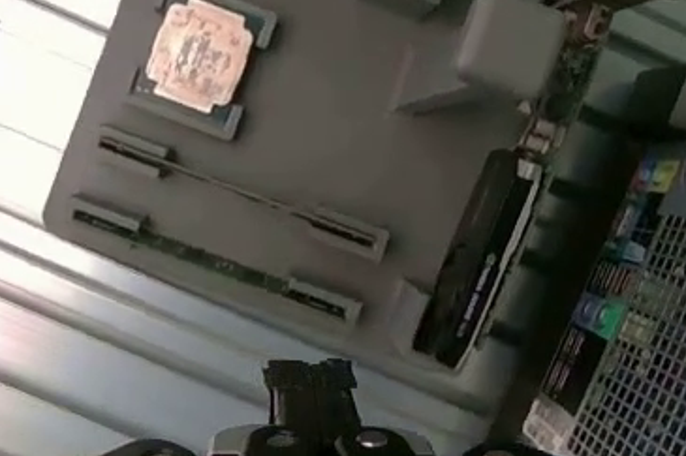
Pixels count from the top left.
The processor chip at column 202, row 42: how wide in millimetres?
Around 43 mm.
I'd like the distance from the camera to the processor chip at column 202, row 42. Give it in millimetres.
Around 349 mm.
